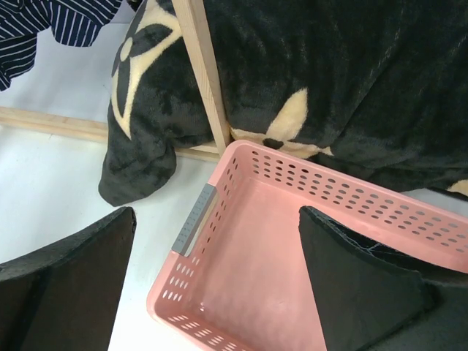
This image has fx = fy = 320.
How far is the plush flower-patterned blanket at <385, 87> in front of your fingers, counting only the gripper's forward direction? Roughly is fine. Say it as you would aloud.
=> Fifteen centimetres.
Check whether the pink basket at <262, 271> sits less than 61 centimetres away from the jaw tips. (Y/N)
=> Y.
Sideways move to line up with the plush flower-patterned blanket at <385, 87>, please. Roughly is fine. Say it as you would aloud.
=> Right fourteen centimetres.
